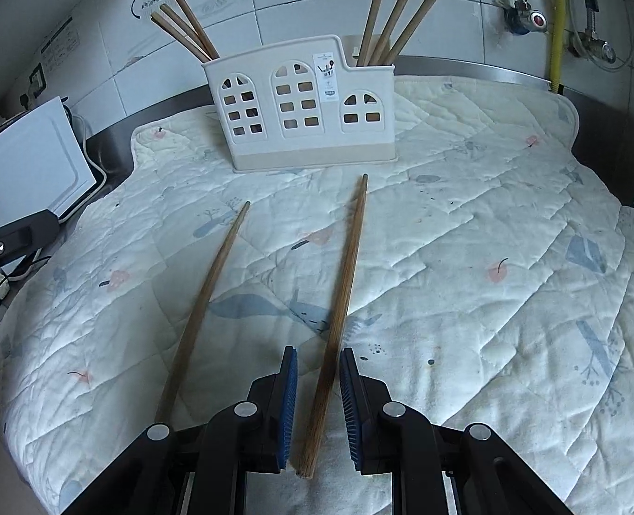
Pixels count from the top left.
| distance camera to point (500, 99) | 0.300 m. |
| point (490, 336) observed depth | 0.124 m. |
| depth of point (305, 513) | 0.078 m. |
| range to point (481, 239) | 0.180 m. |
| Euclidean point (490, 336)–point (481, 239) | 0.082 m. |
